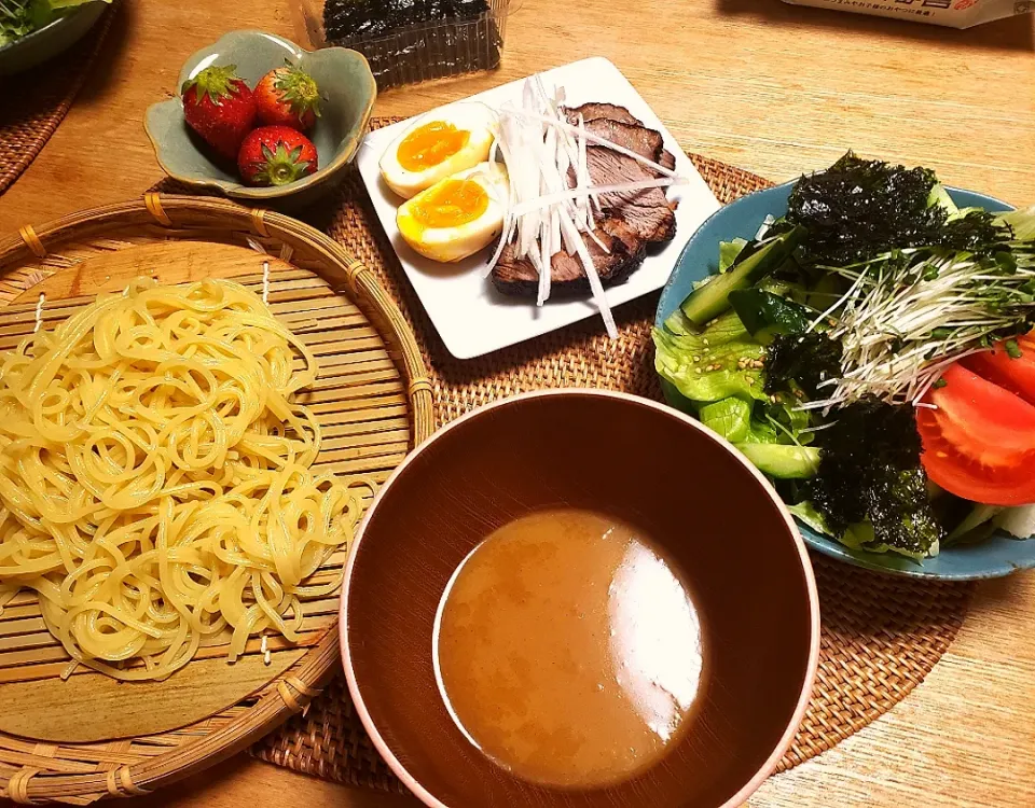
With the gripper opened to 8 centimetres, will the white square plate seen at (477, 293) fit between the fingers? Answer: Nope.
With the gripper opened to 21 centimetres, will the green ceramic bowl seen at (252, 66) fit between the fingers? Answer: Yep.
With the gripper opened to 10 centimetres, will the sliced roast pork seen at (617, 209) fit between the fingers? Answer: Yep.
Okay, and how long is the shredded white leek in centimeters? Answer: 14.7 centimetres or so.
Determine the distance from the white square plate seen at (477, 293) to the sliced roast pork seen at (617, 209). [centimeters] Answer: Just about 9.1 centimetres.
